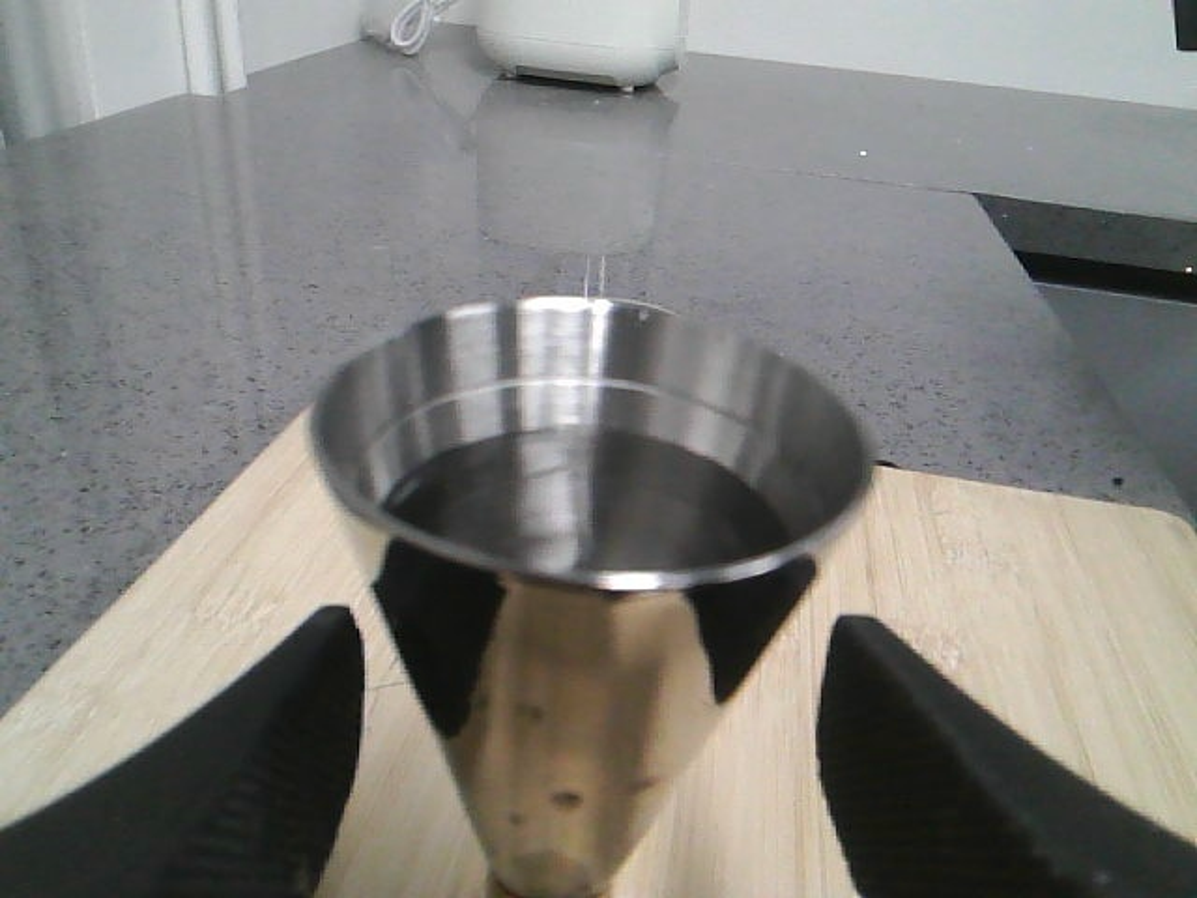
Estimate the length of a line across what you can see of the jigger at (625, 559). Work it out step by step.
Real span ≈ 5.4 cm
Endpoints: (401, 654), (868, 458)
Span in the image = √((868 − 401)² + (654 − 458)²) = 506 px
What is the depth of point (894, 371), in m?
0.404
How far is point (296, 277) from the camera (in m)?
0.434
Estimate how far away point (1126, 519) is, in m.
0.279
